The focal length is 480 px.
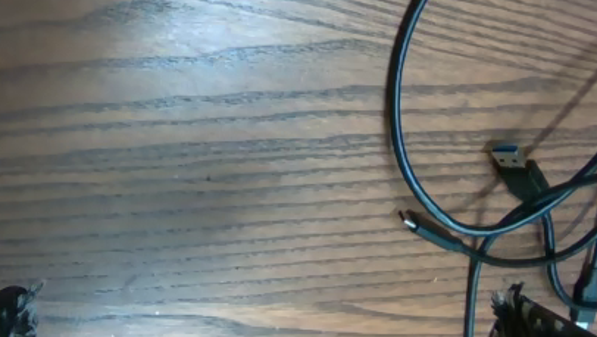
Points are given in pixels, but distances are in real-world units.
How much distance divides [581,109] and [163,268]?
0.715 feet

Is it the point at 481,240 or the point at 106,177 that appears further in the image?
the point at 481,240

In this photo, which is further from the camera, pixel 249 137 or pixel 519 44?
pixel 519 44

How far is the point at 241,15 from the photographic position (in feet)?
0.580

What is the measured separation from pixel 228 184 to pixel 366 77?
0.073m

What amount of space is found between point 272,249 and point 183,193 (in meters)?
0.047

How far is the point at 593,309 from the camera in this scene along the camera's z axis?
280 mm

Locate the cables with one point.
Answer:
(537,149)

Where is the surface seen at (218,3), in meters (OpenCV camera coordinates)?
(-0.030, -0.061, 0.173)

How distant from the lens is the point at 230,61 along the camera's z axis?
18.0 centimetres

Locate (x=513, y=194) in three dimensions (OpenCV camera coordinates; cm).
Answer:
(10.7, 1.3, 24.5)

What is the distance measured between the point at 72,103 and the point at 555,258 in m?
0.242

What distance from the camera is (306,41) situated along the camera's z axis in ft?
0.618

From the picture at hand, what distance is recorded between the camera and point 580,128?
0.252 metres

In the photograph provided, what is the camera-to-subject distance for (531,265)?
25.3 centimetres

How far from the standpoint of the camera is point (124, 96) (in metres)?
0.170

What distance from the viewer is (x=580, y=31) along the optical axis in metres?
0.235

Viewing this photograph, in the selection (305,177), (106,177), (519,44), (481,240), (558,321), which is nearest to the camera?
(558,321)
